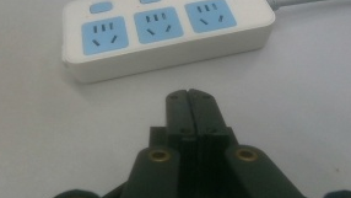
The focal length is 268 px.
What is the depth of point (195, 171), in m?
0.082
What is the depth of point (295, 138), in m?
0.187
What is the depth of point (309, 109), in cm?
19.8
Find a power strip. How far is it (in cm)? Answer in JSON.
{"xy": [166, 25], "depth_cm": 20.7}
